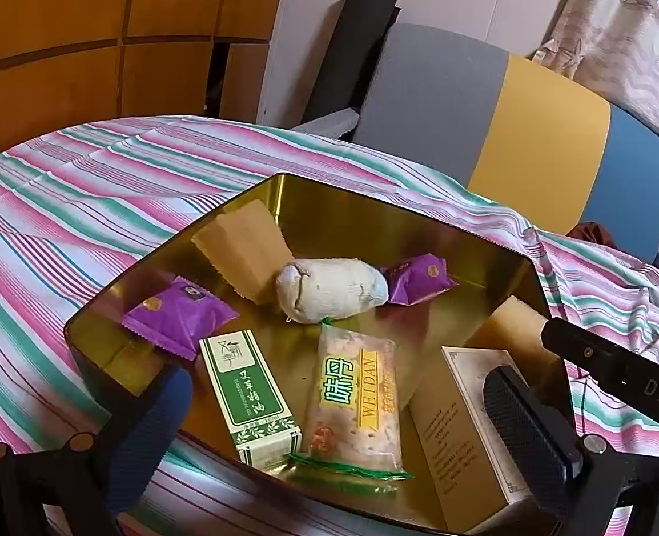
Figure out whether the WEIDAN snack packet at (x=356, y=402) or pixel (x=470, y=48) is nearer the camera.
WEIDAN snack packet at (x=356, y=402)
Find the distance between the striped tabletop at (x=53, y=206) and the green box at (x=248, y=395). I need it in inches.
13.1
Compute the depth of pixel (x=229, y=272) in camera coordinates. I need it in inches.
9.6
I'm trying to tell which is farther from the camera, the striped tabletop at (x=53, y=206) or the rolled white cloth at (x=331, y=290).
striped tabletop
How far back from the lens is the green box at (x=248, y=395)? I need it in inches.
6.2
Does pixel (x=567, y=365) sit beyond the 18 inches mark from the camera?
No.
